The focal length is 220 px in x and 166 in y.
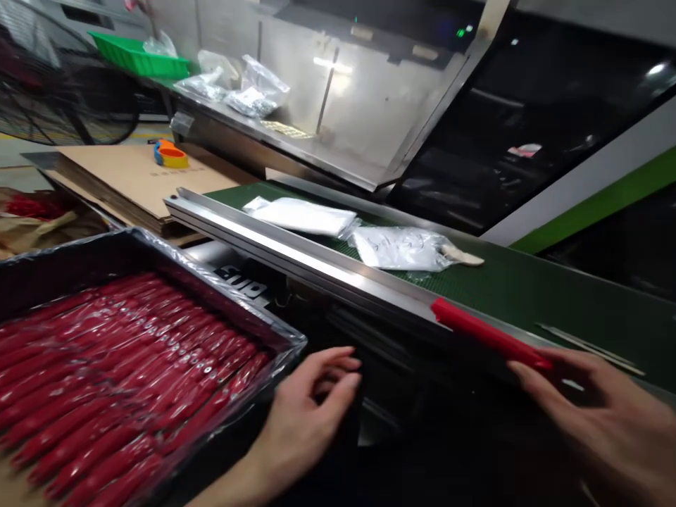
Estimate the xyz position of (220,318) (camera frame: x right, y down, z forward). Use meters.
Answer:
(-0.280, 0.208, 0.541)

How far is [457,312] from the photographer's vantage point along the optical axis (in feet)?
0.751

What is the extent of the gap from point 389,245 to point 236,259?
0.475 meters

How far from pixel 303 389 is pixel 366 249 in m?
0.350

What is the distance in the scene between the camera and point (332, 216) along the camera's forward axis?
0.558 m

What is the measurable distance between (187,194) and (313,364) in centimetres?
59.8

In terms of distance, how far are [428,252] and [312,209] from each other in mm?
313

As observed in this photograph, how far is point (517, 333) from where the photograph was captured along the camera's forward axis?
12.65 inches

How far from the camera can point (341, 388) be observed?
0.691 ft

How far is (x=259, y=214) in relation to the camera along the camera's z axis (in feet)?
1.690

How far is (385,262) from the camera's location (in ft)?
1.522

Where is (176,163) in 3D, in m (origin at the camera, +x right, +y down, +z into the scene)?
(-0.567, -0.423, 0.807)

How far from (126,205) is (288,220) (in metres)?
0.549

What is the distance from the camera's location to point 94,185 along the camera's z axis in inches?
28.56

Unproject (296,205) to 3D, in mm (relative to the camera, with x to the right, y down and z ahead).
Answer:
(-106, -162, 577)

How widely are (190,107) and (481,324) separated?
1388mm

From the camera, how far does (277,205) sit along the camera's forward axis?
562 mm

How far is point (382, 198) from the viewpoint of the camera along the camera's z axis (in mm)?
711
